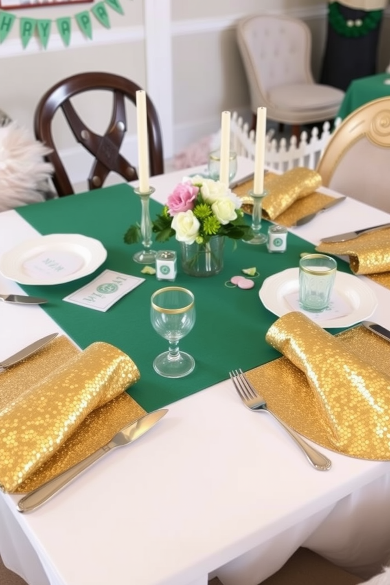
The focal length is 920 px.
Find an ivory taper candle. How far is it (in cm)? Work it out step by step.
Pixel: (142, 142)
Endpoints: (140, 89), (144, 192)
Span in the image = √((144 − 140)² + (192 − 89)²) = 103 px
Actual span ≈ 23.4 cm
Depth = focal length × actual span / span in the image = 920 × 23.4 / 103 = 209.0 cm
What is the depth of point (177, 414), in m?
1.72
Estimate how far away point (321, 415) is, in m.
1.71
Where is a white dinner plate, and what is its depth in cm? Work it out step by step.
Pixel: (341, 286)
Endpoints: (261, 289), (376, 304)
Span in the image = √((376 − 261)² + (304 − 289)²) = 116 px
Actual span ≈ 25.5 cm
Depth = focal length × actual span / span in the image = 920 × 25.5 / 116 = 202.2 cm
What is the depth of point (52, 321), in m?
1.96
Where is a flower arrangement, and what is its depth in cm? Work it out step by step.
Pixel: (199, 213)
Endpoints: (129, 229), (240, 207)
Span in the image = √((240 − 129)² + (229 − 207)²) = 113 px
Actual span ≈ 24.4 cm
Depth = focal length × actual span / span in the image = 920 × 24.4 / 113 = 198.7 cm
